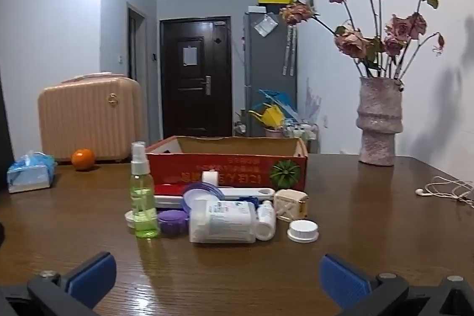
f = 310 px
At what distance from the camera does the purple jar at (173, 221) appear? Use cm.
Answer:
43.0 cm.
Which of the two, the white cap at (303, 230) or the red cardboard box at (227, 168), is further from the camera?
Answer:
The red cardboard box.
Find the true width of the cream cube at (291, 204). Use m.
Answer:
0.051 m.
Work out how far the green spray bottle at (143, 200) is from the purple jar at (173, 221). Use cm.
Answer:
5.6 cm.
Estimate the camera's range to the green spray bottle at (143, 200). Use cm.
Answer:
40.2 cm.
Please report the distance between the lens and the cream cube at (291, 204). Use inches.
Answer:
17.8 in.
